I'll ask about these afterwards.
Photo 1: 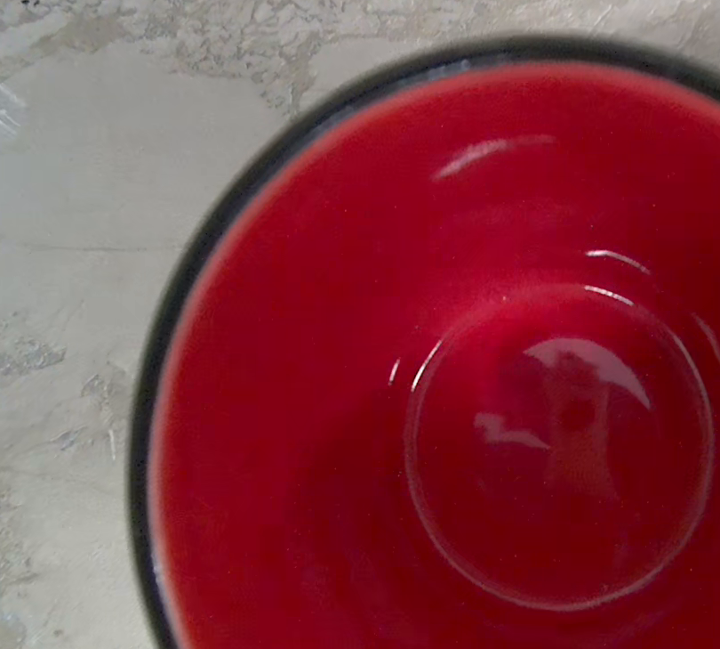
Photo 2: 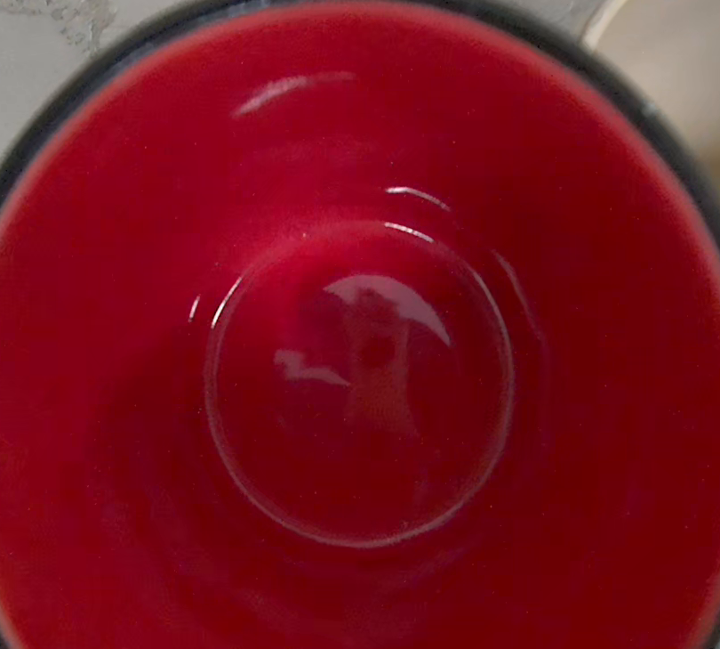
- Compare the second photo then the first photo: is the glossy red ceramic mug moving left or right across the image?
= right
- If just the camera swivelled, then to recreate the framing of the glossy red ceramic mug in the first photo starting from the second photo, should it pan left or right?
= left
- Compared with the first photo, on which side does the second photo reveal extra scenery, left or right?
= right
